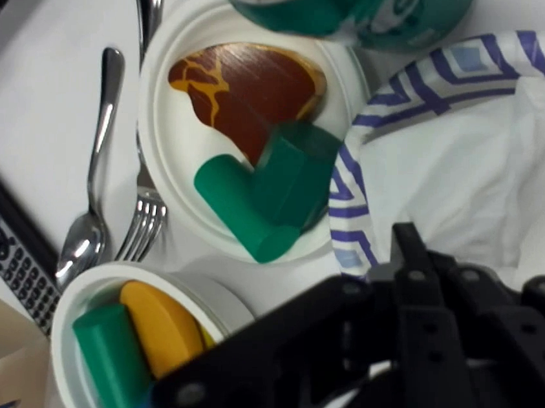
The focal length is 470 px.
(1) Next: the can near [418, 8] or the point at [69, 212], which is closer to the camera? Answer in JSON.
Solution: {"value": "can near [418, 8]"}
(2) Which has the larger depth value, the point at [280, 205] or the point at [39, 273]? Answer in JSON.
Solution: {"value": "point at [39, 273]"}
(3) What's the depth to the point at [233, 267]? Measure in metres. Roughly is fine. Answer in JSON.
Solution: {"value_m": 0.30}
(4) Checking: how far is the point at [33, 147] from my camera right now? Measure in metres. Roughly is fine. Answer in JSON.
Solution: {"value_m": 0.38}
(5) The point at [314, 80] or the point at [112, 279]: which one is farther away from the camera? Answer in JSON.
Solution: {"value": "point at [112, 279]"}
(6) The point at [314, 80] from the can near [418, 8], distance? Measure in metres. Roughly is fine. Answer in JSON.
Solution: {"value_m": 0.09}
